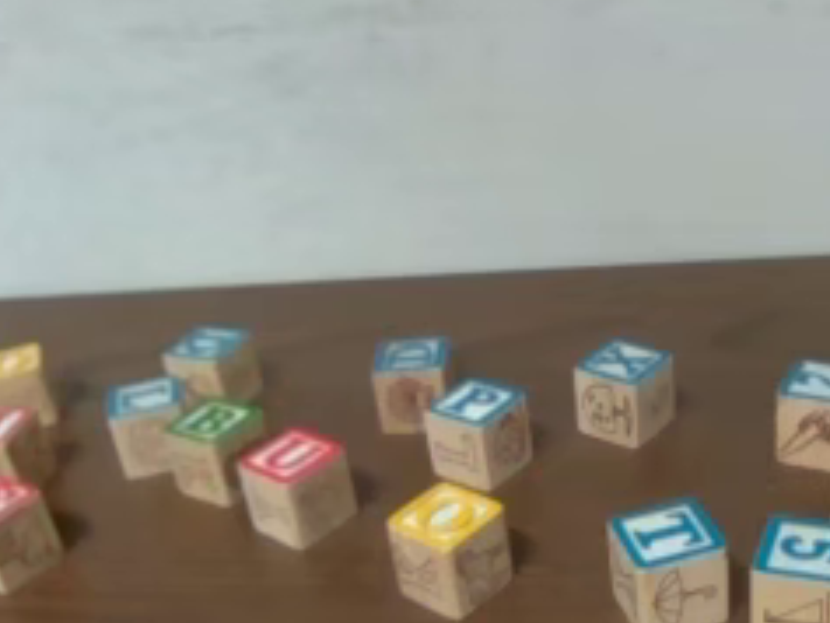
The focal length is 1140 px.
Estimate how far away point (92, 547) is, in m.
0.439
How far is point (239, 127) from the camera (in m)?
0.607
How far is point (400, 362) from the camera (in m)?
0.476
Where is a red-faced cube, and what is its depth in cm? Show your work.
Pixel: (299, 484)
Endpoints: (284, 432), (311, 541)
Apparent span = √((311 − 284)² + (541 − 432)²) = 112 px
True span ≈ 4.3 cm
Depth = focal length × true span ÷ apparent span = 1140 × 4.3 ÷ 112 = 43.8 cm
